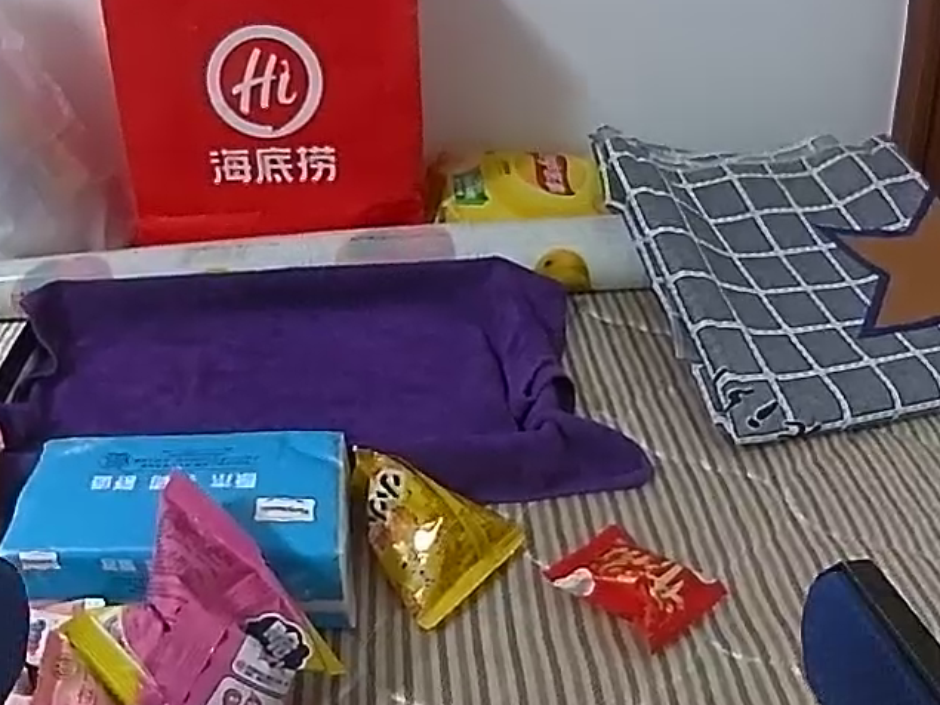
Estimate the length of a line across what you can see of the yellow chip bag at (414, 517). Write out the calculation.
Real span ≈ 8.7 cm
Endpoints: (353, 451), (478, 586)
Span in the image = √((478 - 353)² + (586 - 451)²) = 184 px
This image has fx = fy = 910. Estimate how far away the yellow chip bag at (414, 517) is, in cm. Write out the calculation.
Depth = focal length × real span / span in the image = 910 × 8.7 / 184 = 43.0 cm
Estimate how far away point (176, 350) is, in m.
0.60
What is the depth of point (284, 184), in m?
0.67
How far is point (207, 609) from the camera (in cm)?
31.5
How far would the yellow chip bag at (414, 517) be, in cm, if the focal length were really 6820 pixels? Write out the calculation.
Depth = focal length × real span / span in the image = 6820 × 8.7 / 184 = 322.5 cm
